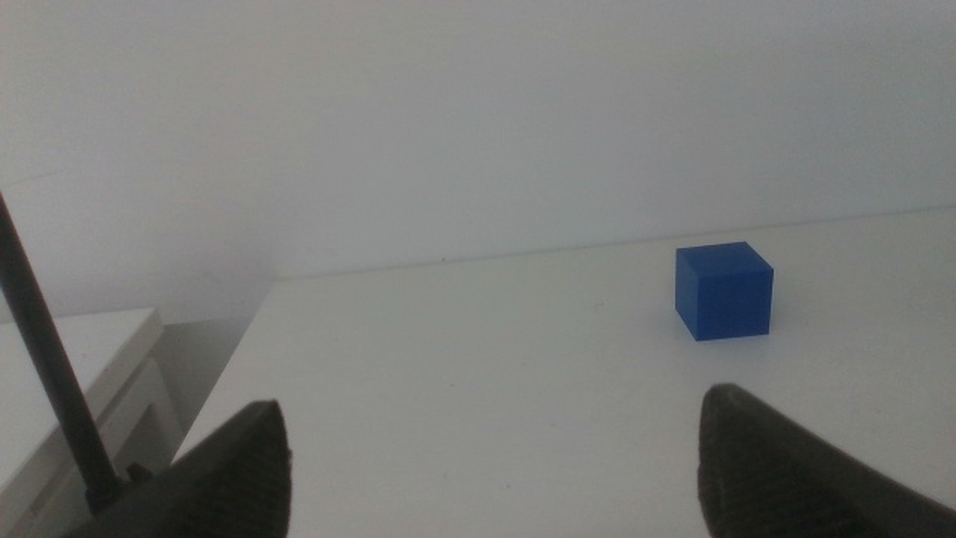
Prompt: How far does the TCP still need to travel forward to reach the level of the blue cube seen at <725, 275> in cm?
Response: 32.3 centimetres

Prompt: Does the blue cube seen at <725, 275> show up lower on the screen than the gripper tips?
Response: no

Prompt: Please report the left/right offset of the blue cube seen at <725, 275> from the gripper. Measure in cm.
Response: 16.3 centimetres right

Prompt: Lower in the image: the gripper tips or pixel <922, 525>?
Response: pixel <922, 525>

